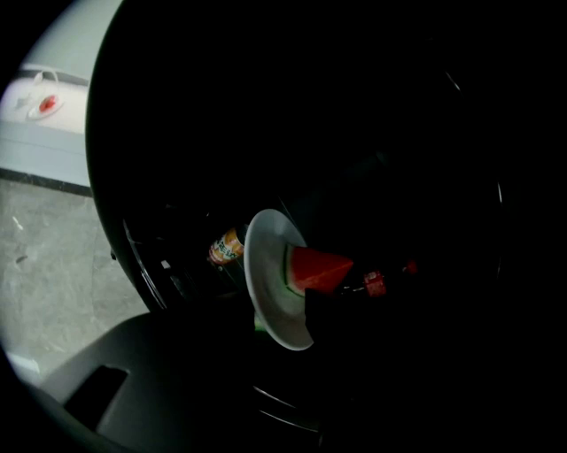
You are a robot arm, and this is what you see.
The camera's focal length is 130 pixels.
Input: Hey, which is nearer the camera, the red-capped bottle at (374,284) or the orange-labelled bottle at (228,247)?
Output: That would be the red-capped bottle.
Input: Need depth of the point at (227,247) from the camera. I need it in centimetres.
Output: Roughly 26.0 centimetres from the viewpoint.
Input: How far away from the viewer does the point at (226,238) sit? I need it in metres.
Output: It's roughly 0.257 metres from the lens.
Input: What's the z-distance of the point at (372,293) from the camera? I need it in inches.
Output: Depth: 7.1 inches.
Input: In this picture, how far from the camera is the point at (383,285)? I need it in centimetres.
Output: Its depth is about 17.5 centimetres.
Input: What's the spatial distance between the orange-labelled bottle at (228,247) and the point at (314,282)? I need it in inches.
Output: Straight line: 7.7 inches.
